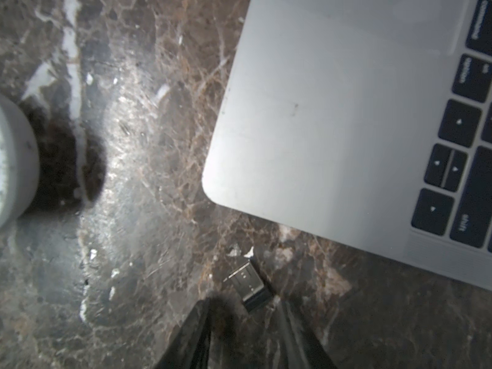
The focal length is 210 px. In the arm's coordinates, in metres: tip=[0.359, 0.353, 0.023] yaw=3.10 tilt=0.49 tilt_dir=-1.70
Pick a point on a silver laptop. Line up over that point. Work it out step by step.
Silver laptop: pixel (375, 144)
Spot straight below the gripper: (243, 304)
Gap right in the picture ~ 0.057 m
Gap up in the picture ~ 0.069 m
Picture right, in the arm's axes = (cos(yaw), sin(yaw)) = (cos(3.10), sin(3.10)) = (-0.999, 0.042)
Picture up, in the arm's axes = (-sin(yaw), cos(yaw)) = (-0.042, -0.999)
Move = gap right * picture right + gap up * picture up = 0.057 * (-0.999, 0.042) + 0.069 * (-0.042, -0.999) = (-0.060, -0.067) m
Target = tip + move = (0.359, 0.353) + (-0.060, -0.067) = (0.299, 0.286) m
Length of the move = sqrt((-0.060)**2 + (-0.067)**2) = 0.090 m
Already lined up (within 0.02 m)? 0.090 >= 0.02, so no
